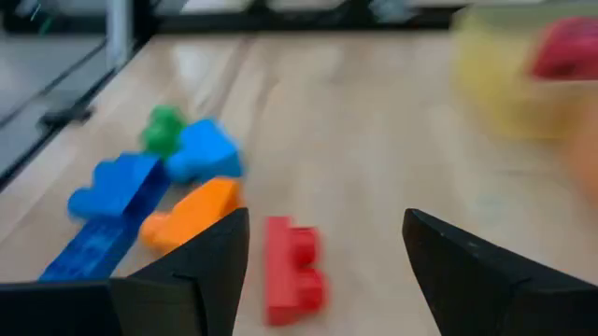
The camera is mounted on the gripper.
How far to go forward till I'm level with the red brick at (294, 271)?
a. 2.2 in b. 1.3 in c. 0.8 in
a
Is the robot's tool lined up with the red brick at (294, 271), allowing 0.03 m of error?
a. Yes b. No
b
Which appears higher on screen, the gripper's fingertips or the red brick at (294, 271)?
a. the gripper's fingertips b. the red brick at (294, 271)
a
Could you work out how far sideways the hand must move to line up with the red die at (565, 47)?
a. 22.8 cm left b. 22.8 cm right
b
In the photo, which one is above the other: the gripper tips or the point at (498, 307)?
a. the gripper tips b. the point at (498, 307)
a
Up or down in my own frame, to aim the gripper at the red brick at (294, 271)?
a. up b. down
b
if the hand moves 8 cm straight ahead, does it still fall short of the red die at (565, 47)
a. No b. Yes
b
